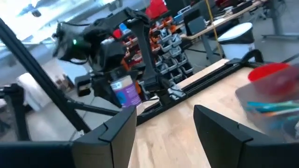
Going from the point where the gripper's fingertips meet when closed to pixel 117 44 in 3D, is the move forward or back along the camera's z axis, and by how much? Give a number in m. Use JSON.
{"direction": "forward", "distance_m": 0.233}

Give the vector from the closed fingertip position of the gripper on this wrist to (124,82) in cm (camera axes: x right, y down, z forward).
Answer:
(-6.8, -2.5, 22.7)

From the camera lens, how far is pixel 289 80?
397 mm

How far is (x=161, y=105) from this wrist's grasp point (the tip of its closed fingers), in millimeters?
558

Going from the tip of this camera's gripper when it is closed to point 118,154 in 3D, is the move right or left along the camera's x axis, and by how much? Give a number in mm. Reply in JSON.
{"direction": "left", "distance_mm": 25}

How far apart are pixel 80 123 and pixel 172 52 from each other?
1.897m

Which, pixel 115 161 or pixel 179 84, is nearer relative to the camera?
pixel 115 161

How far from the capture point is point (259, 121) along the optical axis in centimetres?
35.0

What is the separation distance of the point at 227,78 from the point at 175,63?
5.675 feet

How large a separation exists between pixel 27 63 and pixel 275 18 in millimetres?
3300

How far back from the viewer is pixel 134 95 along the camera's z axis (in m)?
0.343

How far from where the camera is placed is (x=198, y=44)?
15.237 feet

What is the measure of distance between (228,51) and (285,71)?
1851 millimetres

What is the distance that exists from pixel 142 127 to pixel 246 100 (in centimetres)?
39.1

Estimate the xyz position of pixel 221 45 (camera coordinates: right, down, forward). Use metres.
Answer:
(0.982, -0.556, 2.072)

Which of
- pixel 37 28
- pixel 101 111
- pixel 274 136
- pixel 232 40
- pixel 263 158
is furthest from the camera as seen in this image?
pixel 37 28

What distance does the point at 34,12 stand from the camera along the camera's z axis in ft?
13.506

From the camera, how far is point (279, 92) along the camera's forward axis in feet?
1.328

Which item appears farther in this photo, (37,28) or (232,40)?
(37,28)

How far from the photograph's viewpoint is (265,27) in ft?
10.111

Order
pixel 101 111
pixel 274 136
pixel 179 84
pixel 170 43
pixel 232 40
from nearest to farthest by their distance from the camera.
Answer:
pixel 274 136 → pixel 101 111 → pixel 179 84 → pixel 232 40 → pixel 170 43

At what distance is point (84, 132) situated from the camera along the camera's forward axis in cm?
62.4

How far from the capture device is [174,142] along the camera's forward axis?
46.8cm

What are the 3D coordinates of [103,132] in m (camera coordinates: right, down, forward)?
(-0.020, 0.020, 0.065)

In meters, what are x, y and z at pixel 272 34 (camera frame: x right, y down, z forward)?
(2.167, -0.899, 2.650)

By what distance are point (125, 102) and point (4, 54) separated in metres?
5.345

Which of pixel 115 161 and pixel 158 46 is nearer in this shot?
pixel 115 161
